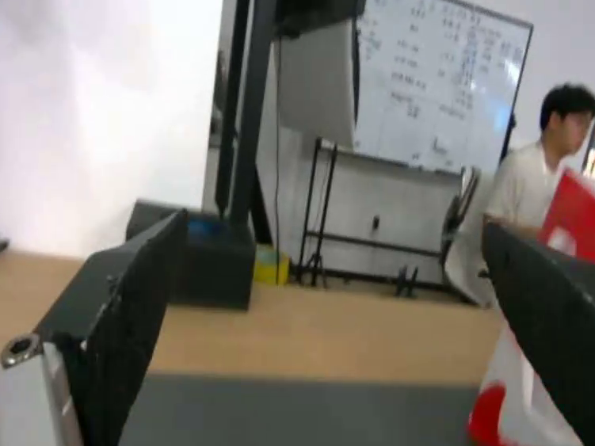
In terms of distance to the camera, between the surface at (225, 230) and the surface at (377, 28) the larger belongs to the surface at (377, 28).
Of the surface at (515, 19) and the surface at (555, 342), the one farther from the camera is the surface at (515, 19).
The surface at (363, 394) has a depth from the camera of 54.1 centimetres.
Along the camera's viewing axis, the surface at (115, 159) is 67.1 centimetres out.
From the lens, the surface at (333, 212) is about 339.9 centimetres away.
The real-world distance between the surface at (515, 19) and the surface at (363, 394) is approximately 334.2 centimetres.
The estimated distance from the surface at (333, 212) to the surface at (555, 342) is 331.9 centimetres.
